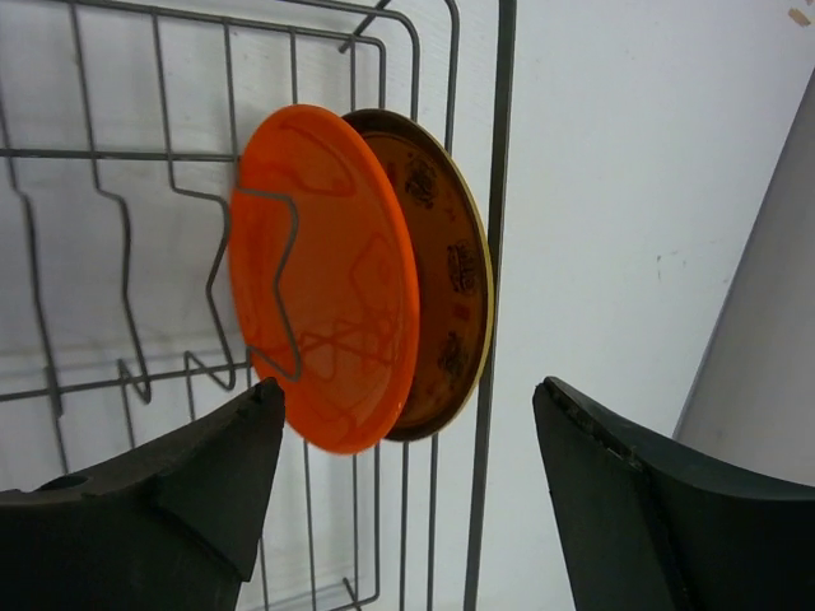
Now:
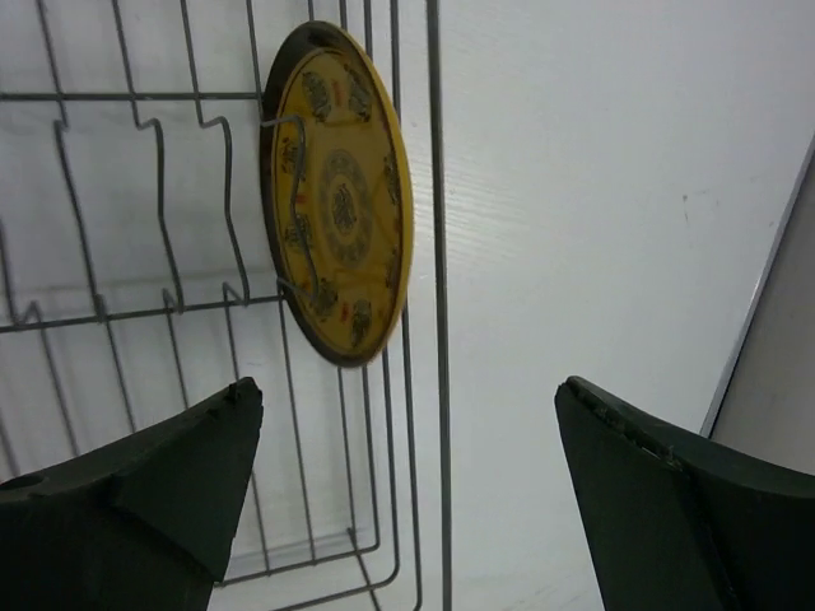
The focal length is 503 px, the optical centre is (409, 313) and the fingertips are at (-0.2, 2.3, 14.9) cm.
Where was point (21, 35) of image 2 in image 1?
out of view
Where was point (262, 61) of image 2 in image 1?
[240, 124]
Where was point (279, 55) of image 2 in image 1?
[260, 130]
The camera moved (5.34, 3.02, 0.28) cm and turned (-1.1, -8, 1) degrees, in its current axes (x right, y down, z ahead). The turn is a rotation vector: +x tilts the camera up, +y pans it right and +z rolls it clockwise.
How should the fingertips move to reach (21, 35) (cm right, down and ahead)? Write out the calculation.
In image 1: out of view, so can't triangulate
Depth by eye ≈ 22.8 cm
Right of the camera ≈ -17.8 cm
Down from the camera ≈ -12.8 cm
Offset = (right, down, depth) − fingertips = (-17.8, -12.8, 22.8) − (-0.2, 2.3, 14.9) = (-17.6, -15.1, 7.9) cm
Would closing now pinch that exact spot? no
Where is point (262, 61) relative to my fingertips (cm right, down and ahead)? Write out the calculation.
In image 1: (240, 124)
Lens distortion: small
Corrected for the turn = (240, 124) rotated by (1.1, 8, -1) degrees = (311, 122)
Shift in y = 122 − 61 = 61 px
Pixels from centre = 122 − 313 = -191 px
Depth = (focal length × move down − pixels from centre × move ahead) ÷ shift = (503 × 3.02 − (-191) × 0.28) ÷ 61 = (1519.06 − (-53.48)) ÷ 61 = 1572.54 ÷ 61 = 25.8 cm
Right of the camera ≈ -7.6 cm
Down from the camera ≈ -13.1 cm
Offset = (right, down, depth) − fingertips = (-7.6, -13.1, 25.8) − (-0.2, 2.3, 14.9) = (-7.4, -15.4, 10.9) cm
Would closing now pinch that exact spot? no
